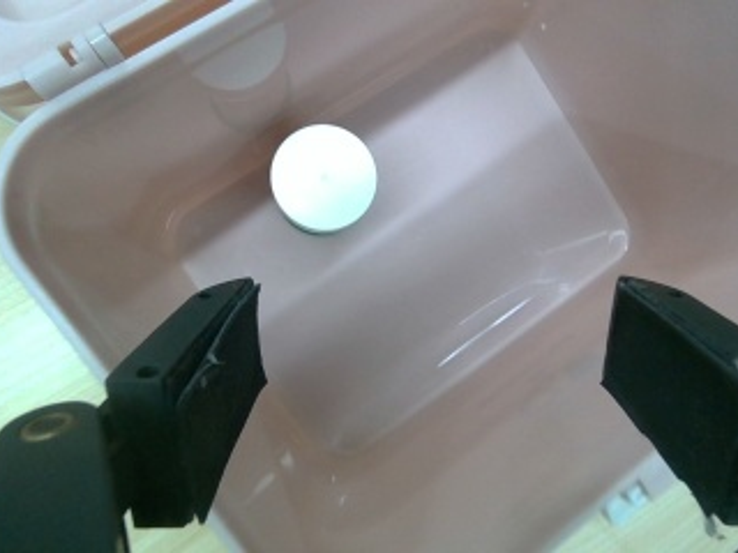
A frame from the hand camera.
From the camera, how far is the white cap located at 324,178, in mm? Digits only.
189
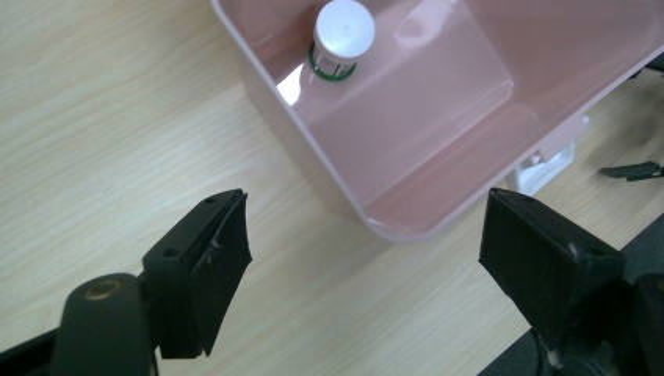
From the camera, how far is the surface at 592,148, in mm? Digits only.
325
